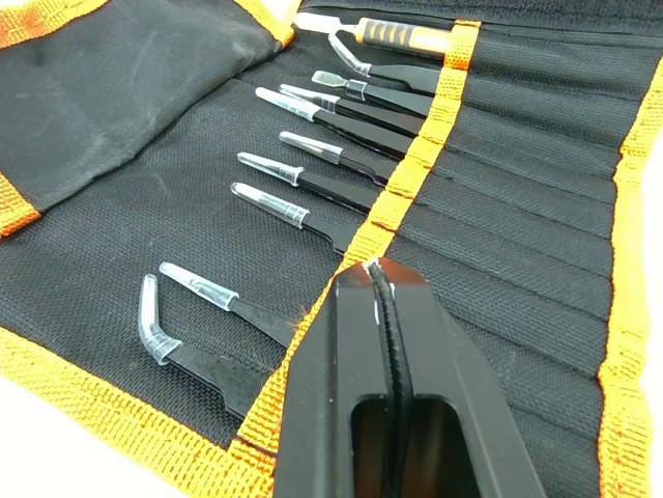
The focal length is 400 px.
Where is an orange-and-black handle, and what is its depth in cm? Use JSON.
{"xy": [380, 33], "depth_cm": 16.1}
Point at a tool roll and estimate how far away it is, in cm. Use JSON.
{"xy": [132, 108], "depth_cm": 13.7}
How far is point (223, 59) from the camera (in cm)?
15.9
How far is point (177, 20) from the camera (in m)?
0.155
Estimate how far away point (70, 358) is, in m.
0.092
